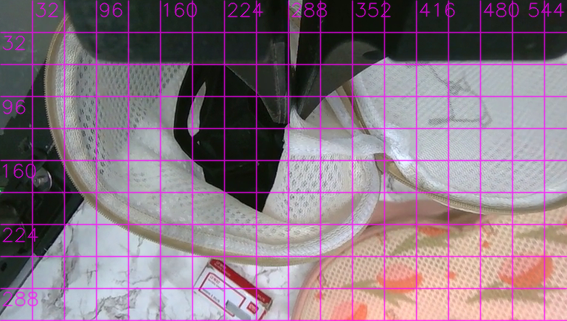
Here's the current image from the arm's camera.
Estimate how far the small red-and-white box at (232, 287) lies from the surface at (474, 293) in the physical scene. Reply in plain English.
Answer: Around 0.196 m, point to point.
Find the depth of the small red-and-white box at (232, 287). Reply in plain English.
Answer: Close to 0.298 m.
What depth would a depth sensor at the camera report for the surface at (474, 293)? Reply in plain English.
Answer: Around 0.212 m.
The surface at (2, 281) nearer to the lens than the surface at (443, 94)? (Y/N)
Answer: N.
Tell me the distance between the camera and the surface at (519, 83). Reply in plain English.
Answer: The camera is 0.180 m from the surface at (519, 83).
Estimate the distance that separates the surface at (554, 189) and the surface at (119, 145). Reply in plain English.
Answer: It comes to 0.226 m.
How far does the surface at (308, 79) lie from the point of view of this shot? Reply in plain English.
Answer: Approximately 0.093 m.
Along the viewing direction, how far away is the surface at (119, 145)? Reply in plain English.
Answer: The depth is 0.179 m.
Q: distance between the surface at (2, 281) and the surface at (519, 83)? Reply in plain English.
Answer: My estimate is 0.577 m.
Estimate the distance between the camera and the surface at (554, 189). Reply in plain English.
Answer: Roughly 0.155 m from the viewpoint.
